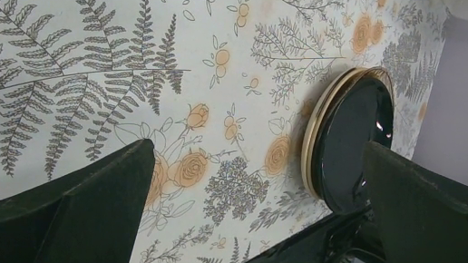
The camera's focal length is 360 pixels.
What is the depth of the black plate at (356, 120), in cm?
38.4
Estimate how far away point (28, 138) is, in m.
0.165
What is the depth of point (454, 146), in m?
0.724
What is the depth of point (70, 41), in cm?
16.8
